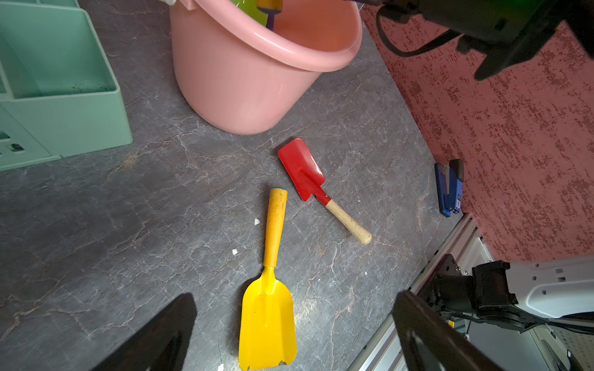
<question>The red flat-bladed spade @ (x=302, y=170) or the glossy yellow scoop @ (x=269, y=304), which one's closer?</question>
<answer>The glossy yellow scoop is the nearer one.</answer>
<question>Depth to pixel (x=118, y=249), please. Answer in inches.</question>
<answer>About 8.6 in from the camera.</answer>
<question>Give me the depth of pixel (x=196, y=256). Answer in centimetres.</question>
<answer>Close to 25.0 cm.</answer>
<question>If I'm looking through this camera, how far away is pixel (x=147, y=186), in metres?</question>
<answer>The camera is 0.248 m from pixel (x=147, y=186).</answer>
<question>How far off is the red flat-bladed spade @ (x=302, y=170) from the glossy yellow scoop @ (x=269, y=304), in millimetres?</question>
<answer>roughly 201 mm</answer>
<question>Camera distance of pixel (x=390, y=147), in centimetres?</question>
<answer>Roughly 53.7 cm.</answer>
